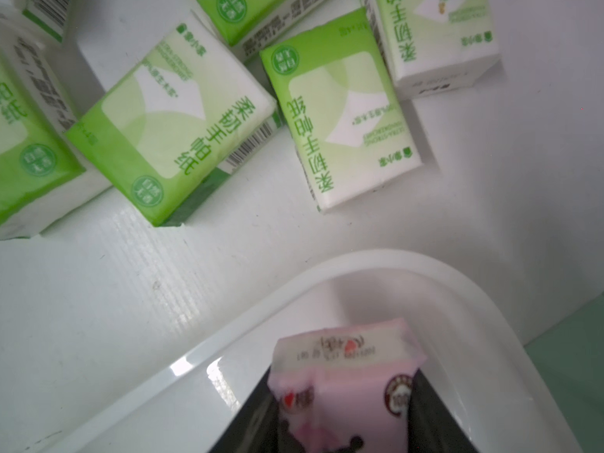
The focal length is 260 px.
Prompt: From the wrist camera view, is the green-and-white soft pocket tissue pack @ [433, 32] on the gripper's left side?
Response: No.

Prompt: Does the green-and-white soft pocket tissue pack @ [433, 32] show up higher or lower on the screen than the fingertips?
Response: In the camera image, the green-and-white soft pocket tissue pack @ [433, 32] appears higher than the fingertips.

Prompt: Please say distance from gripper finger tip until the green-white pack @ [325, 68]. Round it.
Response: Distance is 12 cm.

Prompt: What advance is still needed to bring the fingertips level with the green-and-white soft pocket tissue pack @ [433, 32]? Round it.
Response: 8 cm along the approach axis.

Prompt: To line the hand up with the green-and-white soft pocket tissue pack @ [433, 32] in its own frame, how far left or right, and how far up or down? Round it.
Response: Move 4 cm to the right and 11 cm up.

